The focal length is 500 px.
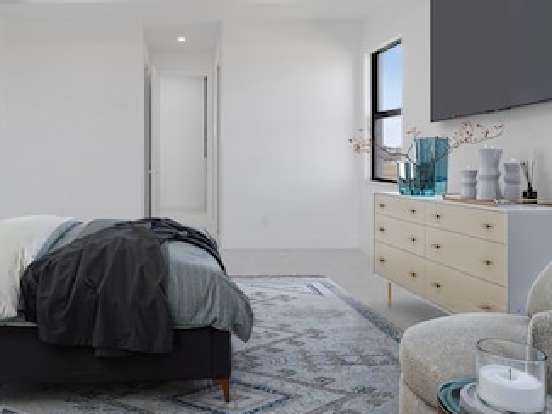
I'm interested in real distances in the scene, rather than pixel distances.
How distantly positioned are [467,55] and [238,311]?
8.30 feet

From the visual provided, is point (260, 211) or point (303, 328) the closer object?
point (303, 328)

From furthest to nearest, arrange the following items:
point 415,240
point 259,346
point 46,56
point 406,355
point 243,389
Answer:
point 46,56, point 415,240, point 259,346, point 243,389, point 406,355

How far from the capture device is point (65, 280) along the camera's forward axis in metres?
2.02

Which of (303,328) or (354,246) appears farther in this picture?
(354,246)

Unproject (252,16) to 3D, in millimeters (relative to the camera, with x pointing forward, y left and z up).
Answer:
(5466, 277, 2151)

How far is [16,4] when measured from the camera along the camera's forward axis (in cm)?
459

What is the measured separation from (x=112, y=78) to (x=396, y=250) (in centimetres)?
368

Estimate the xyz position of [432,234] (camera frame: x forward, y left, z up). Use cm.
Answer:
(329, -91, -15)

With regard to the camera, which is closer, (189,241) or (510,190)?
(189,241)

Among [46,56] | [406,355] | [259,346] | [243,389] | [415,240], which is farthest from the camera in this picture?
[46,56]

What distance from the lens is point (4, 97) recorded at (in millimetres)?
5197

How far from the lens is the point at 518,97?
315cm

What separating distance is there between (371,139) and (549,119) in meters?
2.80

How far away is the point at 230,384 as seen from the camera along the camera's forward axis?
2.29 m

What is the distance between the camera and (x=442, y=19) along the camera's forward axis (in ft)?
12.9

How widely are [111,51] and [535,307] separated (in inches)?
194

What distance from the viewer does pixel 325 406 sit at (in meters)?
2.28

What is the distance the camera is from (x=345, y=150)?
600 centimetres

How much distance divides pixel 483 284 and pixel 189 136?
24.6ft

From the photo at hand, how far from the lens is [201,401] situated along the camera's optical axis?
2218mm

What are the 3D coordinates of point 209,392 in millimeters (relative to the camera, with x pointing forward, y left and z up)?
(2298, 311, -822)

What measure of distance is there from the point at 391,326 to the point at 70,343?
204 centimetres
